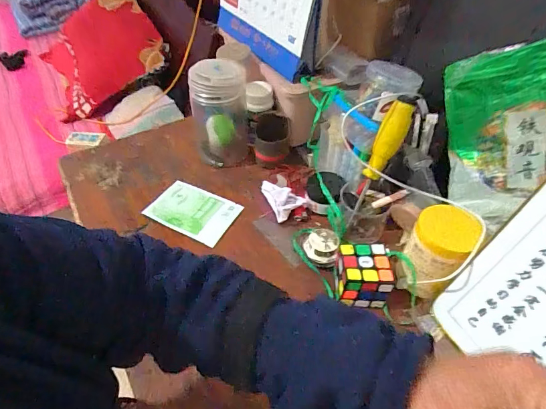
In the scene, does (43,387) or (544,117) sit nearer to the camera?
(43,387)

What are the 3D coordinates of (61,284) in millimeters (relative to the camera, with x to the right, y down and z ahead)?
(-134, 51, 230)

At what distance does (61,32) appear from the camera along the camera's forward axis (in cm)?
181.5

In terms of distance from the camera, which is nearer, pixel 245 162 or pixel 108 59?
pixel 245 162

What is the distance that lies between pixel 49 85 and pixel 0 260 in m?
1.863

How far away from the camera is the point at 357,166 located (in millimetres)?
552

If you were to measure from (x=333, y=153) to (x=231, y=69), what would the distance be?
0.654ft

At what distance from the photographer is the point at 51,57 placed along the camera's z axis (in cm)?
178.0

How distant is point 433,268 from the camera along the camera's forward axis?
0.437 meters

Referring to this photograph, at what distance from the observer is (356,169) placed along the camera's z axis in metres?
0.554

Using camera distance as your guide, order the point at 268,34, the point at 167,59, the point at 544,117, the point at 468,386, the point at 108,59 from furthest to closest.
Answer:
the point at 108,59 → the point at 167,59 → the point at 268,34 → the point at 544,117 → the point at 468,386

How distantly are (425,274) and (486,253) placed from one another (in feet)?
0.227

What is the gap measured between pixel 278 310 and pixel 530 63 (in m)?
0.400

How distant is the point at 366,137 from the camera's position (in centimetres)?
50.9

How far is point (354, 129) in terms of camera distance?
52.3 centimetres

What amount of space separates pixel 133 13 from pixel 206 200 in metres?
1.342

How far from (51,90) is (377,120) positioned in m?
1.733

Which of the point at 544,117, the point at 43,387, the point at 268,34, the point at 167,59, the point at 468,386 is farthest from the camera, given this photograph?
the point at 167,59

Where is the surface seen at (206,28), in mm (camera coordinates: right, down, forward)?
(-224, -589, 1249)

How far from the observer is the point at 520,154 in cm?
45.9

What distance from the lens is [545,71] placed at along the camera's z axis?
423mm

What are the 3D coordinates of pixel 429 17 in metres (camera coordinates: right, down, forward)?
(0.227, -0.275, 0.568)

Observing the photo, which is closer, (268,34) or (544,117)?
(544,117)
